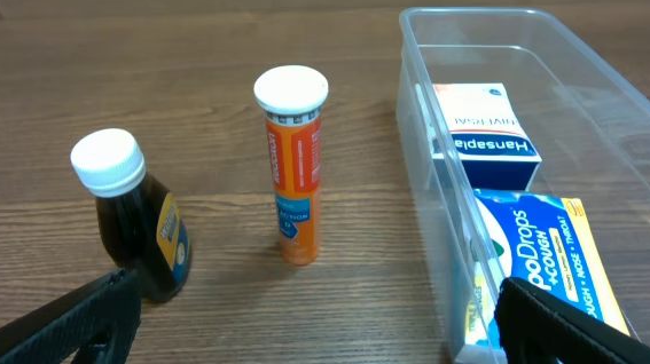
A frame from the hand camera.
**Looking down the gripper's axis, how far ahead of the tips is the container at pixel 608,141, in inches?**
6.6 inches.

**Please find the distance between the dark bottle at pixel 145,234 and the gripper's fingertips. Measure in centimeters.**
13.5 centimeters.

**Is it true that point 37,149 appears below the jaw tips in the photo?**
No.

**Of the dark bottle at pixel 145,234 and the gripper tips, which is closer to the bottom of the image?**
The gripper tips.

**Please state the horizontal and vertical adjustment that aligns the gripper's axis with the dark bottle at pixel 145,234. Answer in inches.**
Left 3.6 inches, down 1.9 inches.

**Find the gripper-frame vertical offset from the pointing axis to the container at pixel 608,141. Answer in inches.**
Down 1.2 inches.

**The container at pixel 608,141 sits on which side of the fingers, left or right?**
Right.

